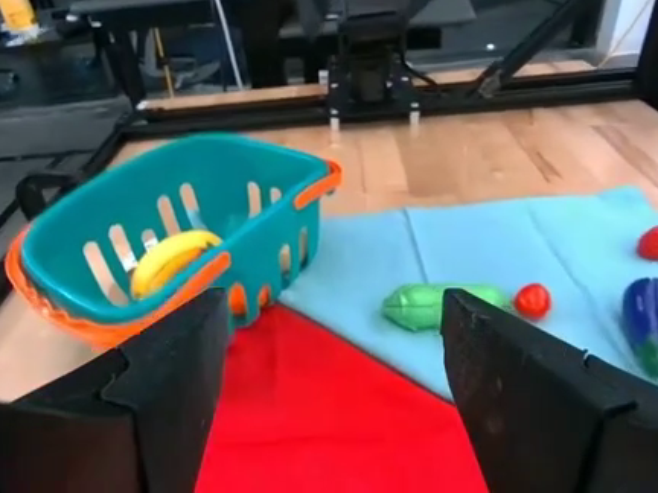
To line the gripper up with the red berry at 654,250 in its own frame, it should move 273 mm to the right and 94 mm down.
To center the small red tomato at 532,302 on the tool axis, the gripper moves 158 mm to the right and 113 mm down.
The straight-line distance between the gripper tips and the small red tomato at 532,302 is 285 mm.
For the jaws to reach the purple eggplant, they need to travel 218 mm to the right, 106 mm down and 173 mm forward.
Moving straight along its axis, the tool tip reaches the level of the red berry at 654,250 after 257 mm.
